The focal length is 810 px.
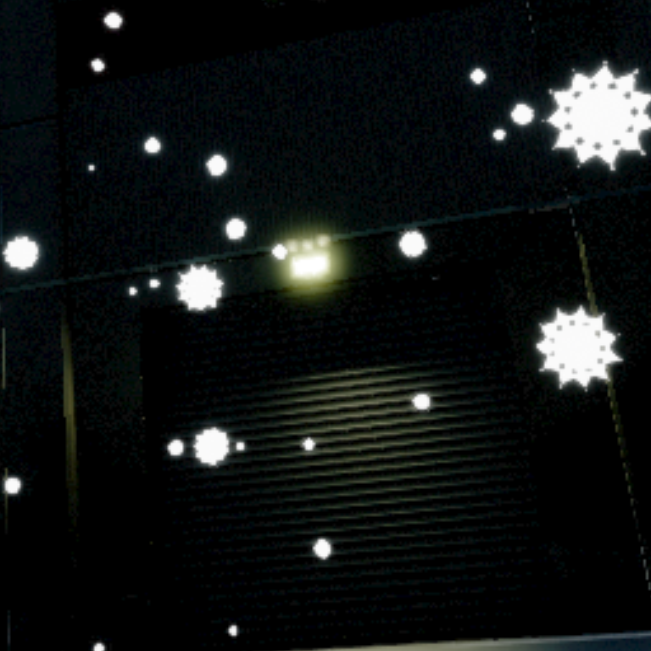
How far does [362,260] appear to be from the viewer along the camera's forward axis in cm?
1091

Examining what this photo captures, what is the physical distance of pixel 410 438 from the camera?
1101 cm

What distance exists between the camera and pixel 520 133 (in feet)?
34.6

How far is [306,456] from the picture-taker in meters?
11.3

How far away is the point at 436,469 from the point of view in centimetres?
1093

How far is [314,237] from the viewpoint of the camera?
1106cm

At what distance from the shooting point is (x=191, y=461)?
1160cm

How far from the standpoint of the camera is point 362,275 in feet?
35.8
